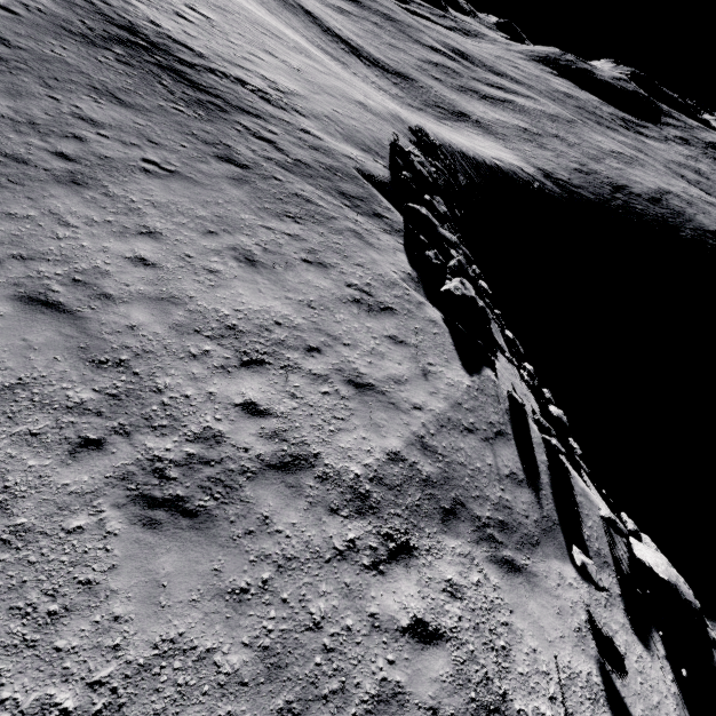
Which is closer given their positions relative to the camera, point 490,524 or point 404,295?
point 490,524

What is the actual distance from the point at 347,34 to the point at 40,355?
87648 mm

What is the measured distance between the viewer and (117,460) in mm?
5049

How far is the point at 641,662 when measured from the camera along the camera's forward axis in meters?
6.54

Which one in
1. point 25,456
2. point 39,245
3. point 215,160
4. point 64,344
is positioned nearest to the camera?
point 25,456

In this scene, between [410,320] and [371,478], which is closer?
[371,478]

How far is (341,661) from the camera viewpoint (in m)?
4.47

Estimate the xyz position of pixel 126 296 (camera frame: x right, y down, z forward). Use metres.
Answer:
(-4.35, -1.15, 6.86)

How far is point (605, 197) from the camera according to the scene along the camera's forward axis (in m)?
63.8

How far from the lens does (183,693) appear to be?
3851 millimetres

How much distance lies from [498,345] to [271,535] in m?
10.8

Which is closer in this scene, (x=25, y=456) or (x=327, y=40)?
(x=25, y=456)

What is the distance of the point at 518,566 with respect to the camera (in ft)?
22.1

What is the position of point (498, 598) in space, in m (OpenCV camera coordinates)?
(2.29, 3.93, 6.01)

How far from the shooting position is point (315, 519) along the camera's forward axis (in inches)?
214

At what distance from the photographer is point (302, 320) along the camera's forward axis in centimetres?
819

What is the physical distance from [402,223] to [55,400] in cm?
1222

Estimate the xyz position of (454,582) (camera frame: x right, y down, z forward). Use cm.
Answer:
(153, 356, 581)

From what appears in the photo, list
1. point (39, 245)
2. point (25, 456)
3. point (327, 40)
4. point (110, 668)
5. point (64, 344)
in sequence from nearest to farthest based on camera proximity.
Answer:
point (110, 668), point (25, 456), point (64, 344), point (39, 245), point (327, 40)

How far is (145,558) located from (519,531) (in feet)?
21.5

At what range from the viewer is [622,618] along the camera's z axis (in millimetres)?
7119

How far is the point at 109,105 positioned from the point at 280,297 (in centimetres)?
887

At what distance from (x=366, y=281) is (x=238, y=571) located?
744 cm
